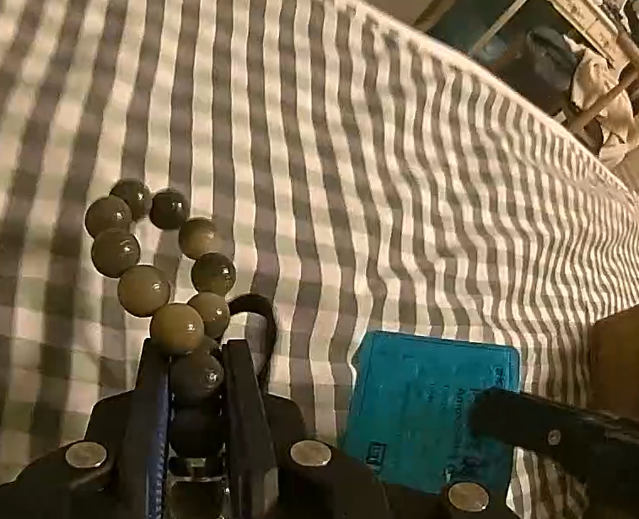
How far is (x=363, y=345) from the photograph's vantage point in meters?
0.205

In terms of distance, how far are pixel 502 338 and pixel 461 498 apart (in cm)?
21.0

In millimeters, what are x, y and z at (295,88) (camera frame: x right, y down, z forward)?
(-10, -85, 252)

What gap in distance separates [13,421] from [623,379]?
0.346 meters

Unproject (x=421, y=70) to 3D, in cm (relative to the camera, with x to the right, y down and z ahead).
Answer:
(7.1, -11.9, 31.8)

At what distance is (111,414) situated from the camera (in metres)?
0.084

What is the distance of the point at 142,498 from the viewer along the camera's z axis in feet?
0.215

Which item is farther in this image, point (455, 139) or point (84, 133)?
point (455, 139)

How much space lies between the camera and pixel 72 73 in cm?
17.4

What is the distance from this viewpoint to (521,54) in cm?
154.8

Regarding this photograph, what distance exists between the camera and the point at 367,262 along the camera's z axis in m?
0.227

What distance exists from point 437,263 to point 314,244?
0.079 meters

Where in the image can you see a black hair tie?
(265, 313)

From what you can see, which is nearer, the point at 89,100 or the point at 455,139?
the point at 89,100

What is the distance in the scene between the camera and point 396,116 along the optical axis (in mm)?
289

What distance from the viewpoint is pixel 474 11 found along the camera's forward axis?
5.761 feet

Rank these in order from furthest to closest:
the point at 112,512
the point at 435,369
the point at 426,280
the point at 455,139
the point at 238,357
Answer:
1. the point at 455,139
2. the point at 426,280
3. the point at 435,369
4. the point at 238,357
5. the point at 112,512

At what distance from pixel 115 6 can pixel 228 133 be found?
0.259 ft
